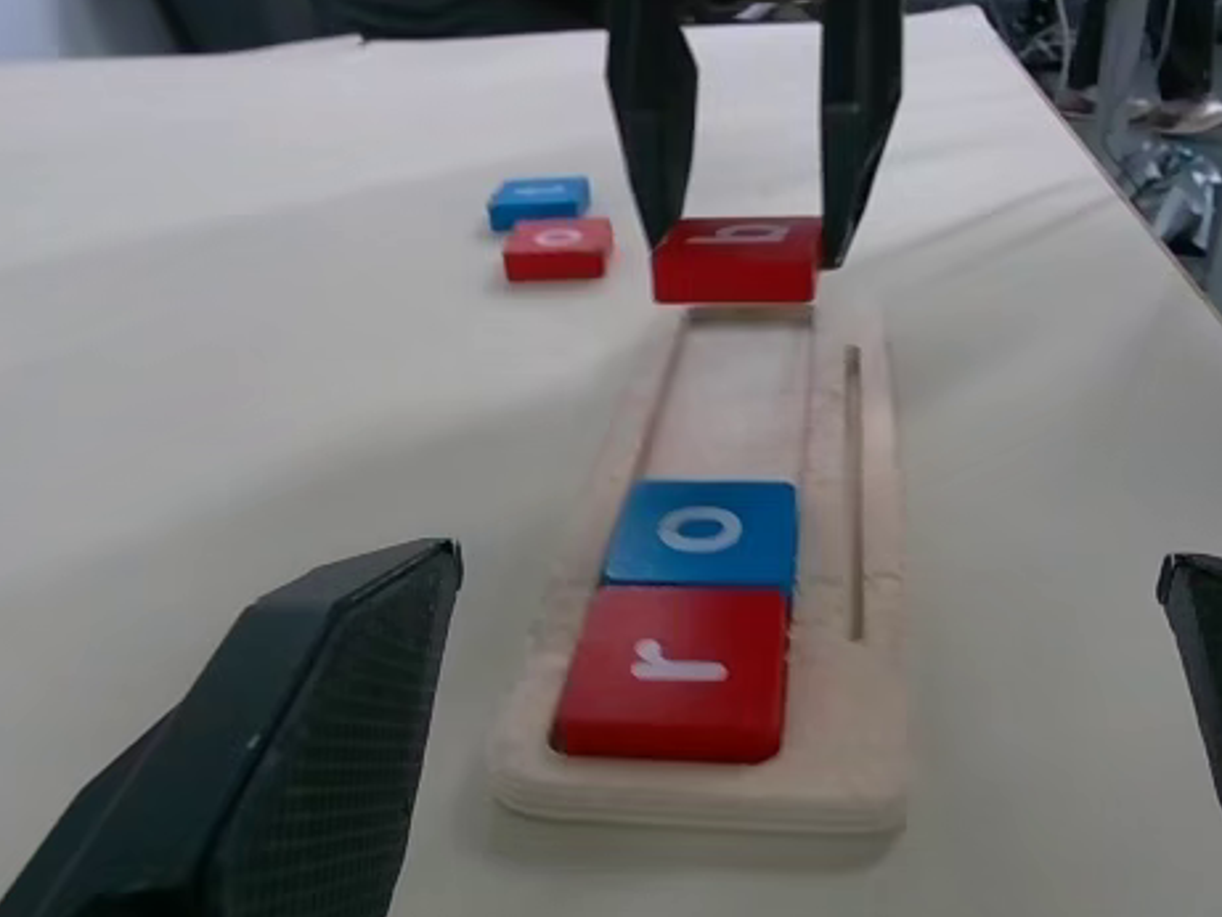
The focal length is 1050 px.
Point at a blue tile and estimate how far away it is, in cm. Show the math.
Position in the image: (542, 200)
Opposite edges: (488, 210), (589, 188)
Apparent size = √((589 − 488)² + (210 − 188)²) = 103 px
Actual size ≈ 3.5 cm
Distance = focal length × actual size ÷ apparent size = 1050 × 3.5 ÷ 103 = 35.7 cm
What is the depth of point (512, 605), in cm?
19.0
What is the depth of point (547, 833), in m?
0.150
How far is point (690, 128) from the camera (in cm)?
24.3
